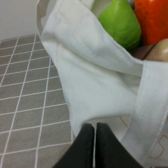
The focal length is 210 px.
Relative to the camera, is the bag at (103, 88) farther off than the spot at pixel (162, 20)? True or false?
False
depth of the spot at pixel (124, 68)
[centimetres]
Roughly 16.2 cm
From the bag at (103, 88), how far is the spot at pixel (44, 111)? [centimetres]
Roughly 19.6 cm
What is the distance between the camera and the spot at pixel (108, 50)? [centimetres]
Roughly 16.2 cm
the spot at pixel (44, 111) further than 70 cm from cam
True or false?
False
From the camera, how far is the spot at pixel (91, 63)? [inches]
Roughly 7.2 in
